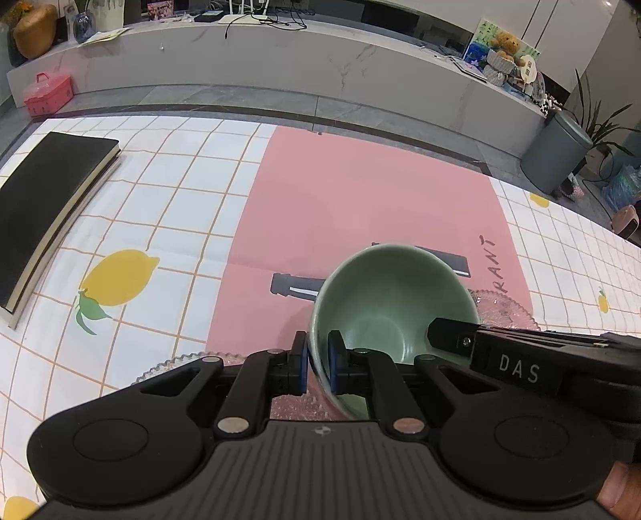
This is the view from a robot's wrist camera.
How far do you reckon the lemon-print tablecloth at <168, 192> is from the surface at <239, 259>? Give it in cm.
roughly 10.3 centimetres

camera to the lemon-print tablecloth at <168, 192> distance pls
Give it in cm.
roughly 24.4 centimetres

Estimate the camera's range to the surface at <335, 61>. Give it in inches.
roughly 39.7 inches

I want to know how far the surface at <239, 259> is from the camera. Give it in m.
roughly 0.221 metres

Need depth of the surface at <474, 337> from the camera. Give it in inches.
roughly 4.9 inches

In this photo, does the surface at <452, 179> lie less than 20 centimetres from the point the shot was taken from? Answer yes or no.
no

